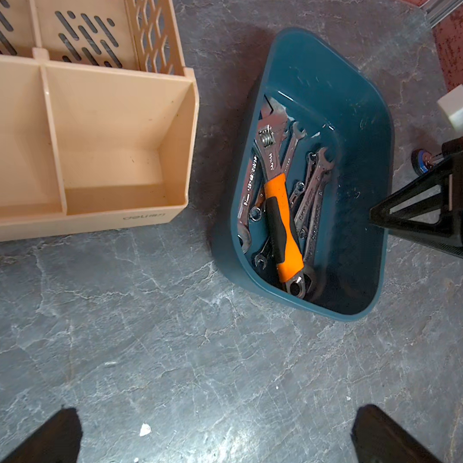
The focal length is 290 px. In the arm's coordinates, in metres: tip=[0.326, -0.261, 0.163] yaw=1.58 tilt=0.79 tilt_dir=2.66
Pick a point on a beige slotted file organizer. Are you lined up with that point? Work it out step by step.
Beige slotted file organizer: at (6, 141)
Going straight down, the gripper lands at: (135, 363)
Offset right in the image ≈ -0.094 m
Offset up in the image ≈ 0.136 m
Image right, in the arm's axes = (cos(yaw), sin(yaw)) = (cos(1.58), sin(1.58)) = (-0.009, 1.000)
Image up, in the arm's axes = (-sin(yaw), cos(yaw)) = (-1.000, -0.009)
Move = offset right * image right + offset up * image up = -0.094 * (-0.009, 1.000) + 0.136 * (-1.000, -0.009) = (-0.135, -0.095) m
Goal = tip + move = (0.326, -0.261) + (-0.135, -0.095) = (0.191, -0.356) m
Length of the move = sqrt((-0.135)^2 + (-0.095)^2) = 0.165 m
Lined up (within 0.02 m)? 0.165 >= 0.02, so no
